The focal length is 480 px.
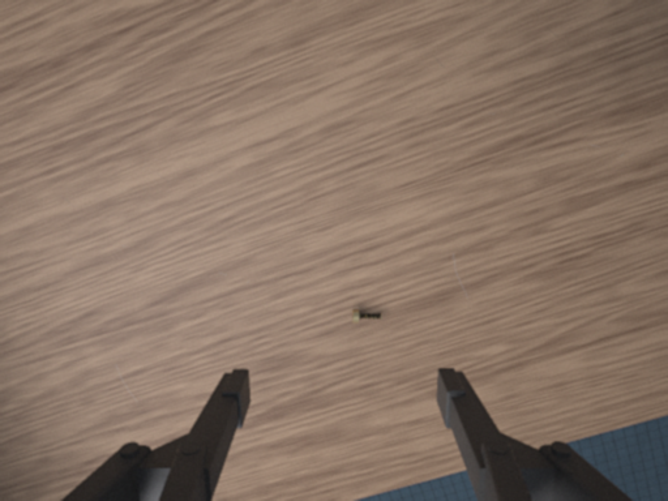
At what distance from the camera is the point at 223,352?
430 millimetres

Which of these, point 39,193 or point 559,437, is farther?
point 559,437

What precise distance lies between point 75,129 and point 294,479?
370 mm

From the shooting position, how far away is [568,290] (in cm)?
40.5

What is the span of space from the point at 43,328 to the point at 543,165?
44.9 centimetres

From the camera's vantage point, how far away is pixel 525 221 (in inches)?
15.34

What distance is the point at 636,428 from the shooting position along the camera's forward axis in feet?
4.37

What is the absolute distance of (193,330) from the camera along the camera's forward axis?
42.5cm

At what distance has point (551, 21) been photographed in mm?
349

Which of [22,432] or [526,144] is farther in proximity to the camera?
[22,432]

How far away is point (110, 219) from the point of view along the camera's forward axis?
39.9cm

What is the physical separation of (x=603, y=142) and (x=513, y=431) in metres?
0.27

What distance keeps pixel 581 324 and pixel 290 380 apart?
26.0 cm

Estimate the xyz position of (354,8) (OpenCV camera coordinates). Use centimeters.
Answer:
(1.5, -17.7, 35.0)

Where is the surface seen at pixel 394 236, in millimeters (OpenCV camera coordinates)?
(50, -11, 396)

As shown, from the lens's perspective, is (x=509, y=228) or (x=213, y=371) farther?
(x=213, y=371)

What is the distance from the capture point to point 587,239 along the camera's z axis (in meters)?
0.39

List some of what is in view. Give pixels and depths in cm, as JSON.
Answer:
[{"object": "bolt", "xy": [364, 316], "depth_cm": 40.9}]
